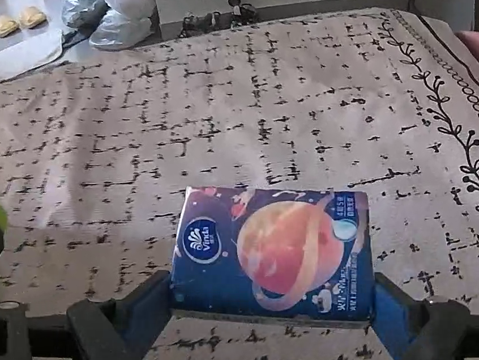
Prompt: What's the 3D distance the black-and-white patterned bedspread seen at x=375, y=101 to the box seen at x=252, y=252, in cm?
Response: approximately 24.1cm

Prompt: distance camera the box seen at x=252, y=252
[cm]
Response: approximately 13.1cm

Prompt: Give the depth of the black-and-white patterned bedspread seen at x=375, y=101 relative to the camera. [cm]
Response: approximately 33.6cm

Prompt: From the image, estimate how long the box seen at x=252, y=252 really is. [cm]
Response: approximately 6.3cm

